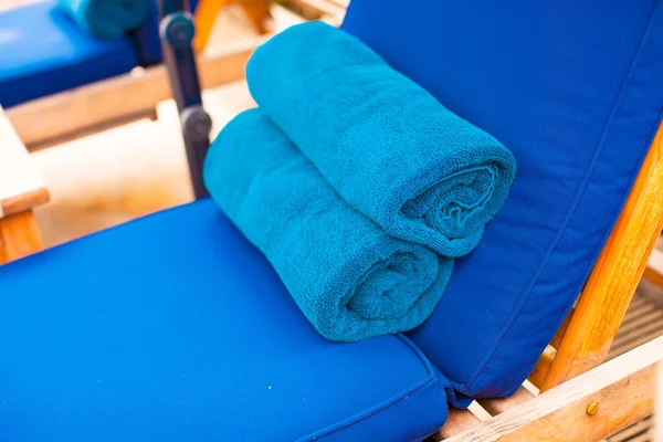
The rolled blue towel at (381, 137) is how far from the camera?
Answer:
1.165 m
